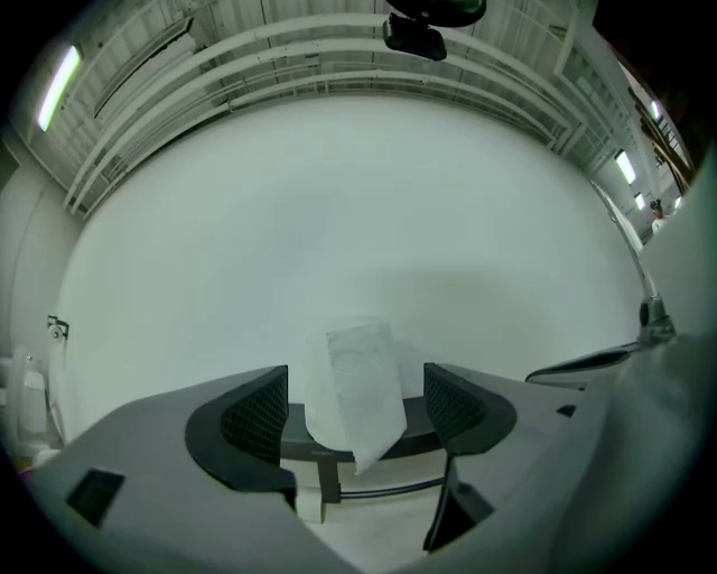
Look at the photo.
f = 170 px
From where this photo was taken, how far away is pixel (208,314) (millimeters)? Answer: 233 millimeters
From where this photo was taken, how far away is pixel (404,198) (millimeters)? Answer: 311 millimeters
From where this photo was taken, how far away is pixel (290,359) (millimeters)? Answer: 215 millimeters
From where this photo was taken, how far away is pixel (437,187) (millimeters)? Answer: 330 millimeters
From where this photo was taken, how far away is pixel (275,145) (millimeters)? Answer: 408 millimeters
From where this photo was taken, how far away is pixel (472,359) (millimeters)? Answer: 210 millimeters
